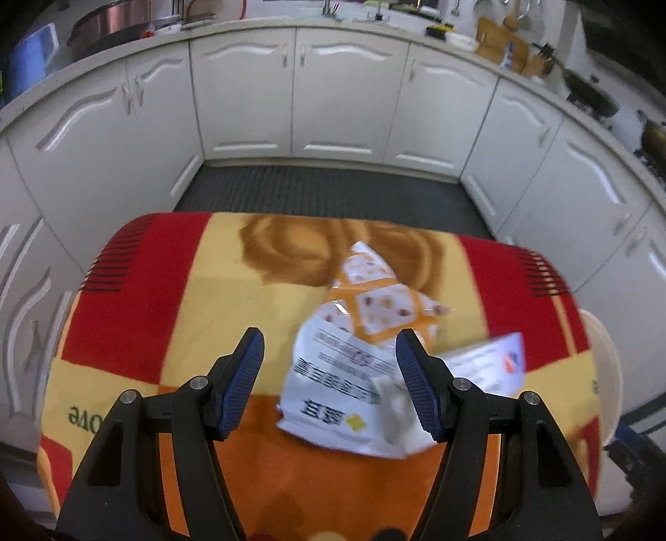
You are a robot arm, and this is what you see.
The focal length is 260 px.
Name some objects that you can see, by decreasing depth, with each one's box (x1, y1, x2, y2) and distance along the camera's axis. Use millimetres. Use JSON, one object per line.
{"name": "white kitchen cabinet", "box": [384, 45, 498, 177], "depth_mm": 887}
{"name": "white kitchen cabinet", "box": [293, 29, 408, 163], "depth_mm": 862}
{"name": "white kitchen cabinet", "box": [191, 28, 296, 159], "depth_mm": 819}
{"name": "white kitchen cabinet", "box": [126, 42, 203, 211], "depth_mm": 752}
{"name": "white kitchen cabinet", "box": [461, 80, 563, 234], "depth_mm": 715}
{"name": "orange and white wrapper", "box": [278, 242, 447, 458], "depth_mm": 137}
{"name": "white plastic packet", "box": [436, 332, 526, 397], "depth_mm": 137}
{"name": "white plastic packet", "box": [278, 316, 433, 458], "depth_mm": 132}

